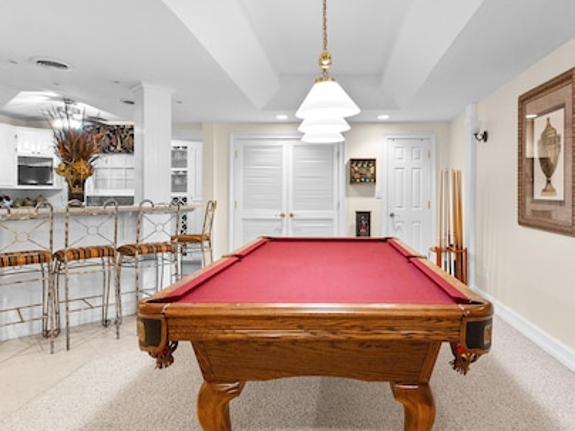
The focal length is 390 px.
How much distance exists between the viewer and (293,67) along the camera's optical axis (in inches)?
172

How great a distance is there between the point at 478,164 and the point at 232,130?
3.55 m

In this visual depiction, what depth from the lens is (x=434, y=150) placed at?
214 inches

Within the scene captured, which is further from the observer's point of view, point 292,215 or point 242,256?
point 292,215

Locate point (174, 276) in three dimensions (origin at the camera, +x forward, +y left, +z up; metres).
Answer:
(4.43, 1.20, -0.65)

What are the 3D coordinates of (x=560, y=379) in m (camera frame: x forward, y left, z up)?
(2.33, -1.73, -1.03)

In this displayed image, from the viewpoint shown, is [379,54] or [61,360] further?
[379,54]

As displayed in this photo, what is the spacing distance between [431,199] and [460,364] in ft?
15.0

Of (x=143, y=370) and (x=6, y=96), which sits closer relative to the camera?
(x=143, y=370)

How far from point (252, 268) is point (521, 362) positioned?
79.6 inches

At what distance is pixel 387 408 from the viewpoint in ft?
6.84

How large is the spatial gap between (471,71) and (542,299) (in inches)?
77.7

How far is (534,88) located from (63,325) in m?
4.55

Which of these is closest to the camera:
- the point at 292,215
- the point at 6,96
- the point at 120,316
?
the point at 120,316

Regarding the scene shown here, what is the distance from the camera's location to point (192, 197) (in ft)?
24.0

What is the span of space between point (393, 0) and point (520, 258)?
94.7 inches

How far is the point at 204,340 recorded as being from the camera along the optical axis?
137 cm

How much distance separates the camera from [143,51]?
3.07 m

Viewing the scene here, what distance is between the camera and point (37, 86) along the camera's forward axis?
417 cm

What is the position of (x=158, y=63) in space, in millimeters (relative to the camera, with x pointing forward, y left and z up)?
(3318, 1058, 1288)

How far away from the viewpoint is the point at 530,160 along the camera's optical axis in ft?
9.86

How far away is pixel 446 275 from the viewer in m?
1.64

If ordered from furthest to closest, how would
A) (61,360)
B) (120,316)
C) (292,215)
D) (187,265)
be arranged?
1. (187,265)
2. (292,215)
3. (120,316)
4. (61,360)
